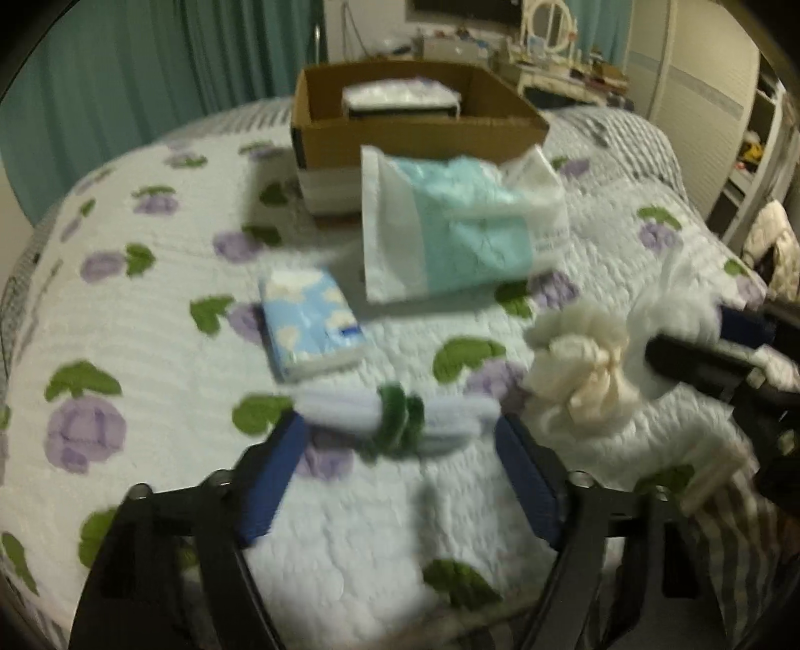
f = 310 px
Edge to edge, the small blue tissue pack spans 0.053 meters.
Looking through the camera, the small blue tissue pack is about 0.174 meters away.
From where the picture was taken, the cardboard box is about 0.192 meters away.
